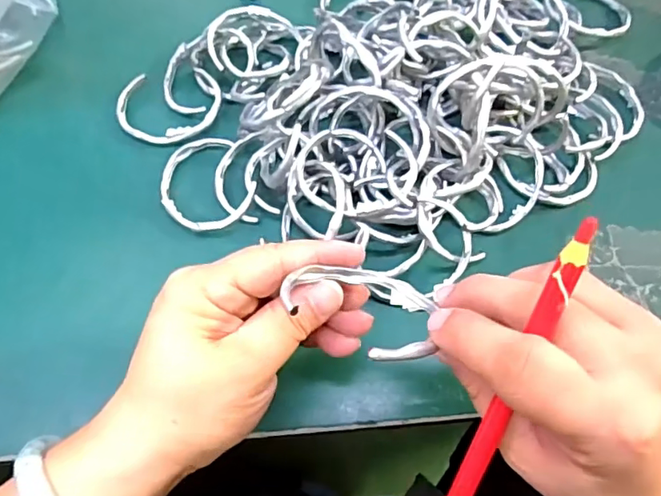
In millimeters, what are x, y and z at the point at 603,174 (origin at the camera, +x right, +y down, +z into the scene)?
(176, -47, 336)

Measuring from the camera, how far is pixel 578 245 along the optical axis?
16.4cm

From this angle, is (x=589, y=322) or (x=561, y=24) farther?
(x=561, y=24)

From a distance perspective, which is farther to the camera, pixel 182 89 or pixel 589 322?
pixel 182 89

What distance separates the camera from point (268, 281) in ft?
0.75

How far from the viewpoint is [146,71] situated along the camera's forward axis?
382 mm

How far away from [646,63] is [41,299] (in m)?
0.42

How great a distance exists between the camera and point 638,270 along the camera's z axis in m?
0.31

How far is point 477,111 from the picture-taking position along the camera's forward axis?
28.9cm

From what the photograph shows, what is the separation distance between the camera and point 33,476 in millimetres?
216

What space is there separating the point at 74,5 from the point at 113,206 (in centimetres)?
18.1

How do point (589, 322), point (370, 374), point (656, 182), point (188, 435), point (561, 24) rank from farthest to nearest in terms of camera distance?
1. point (561, 24)
2. point (656, 182)
3. point (370, 374)
4. point (188, 435)
5. point (589, 322)

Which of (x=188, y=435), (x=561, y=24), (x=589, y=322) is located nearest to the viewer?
(x=589, y=322)

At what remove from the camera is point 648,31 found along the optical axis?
0.39 metres

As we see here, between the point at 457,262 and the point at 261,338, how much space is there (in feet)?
0.44

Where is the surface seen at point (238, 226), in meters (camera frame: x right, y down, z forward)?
(-0.055, -0.013, 0.333)

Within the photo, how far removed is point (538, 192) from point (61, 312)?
28.4 centimetres

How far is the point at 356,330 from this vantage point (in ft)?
0.83

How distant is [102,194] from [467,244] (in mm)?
225

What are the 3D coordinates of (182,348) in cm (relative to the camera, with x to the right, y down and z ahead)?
(-5.7, 3.9, 21.5)

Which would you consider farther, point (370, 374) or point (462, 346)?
point (370, 374)

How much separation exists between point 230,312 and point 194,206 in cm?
13.4

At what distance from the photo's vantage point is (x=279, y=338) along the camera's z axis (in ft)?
0.74
